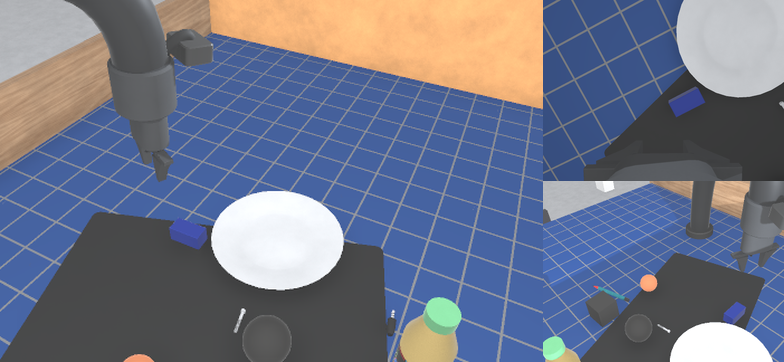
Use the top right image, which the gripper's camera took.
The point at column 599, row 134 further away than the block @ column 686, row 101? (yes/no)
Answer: Yes.
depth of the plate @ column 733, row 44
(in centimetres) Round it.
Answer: 25 cm.
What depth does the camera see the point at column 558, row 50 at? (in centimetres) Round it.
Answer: 26 cm.
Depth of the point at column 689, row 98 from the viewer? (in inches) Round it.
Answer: 9 in.
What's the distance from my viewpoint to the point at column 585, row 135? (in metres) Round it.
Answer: 0.28 m.
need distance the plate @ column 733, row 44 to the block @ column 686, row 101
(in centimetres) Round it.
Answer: 11 cm.
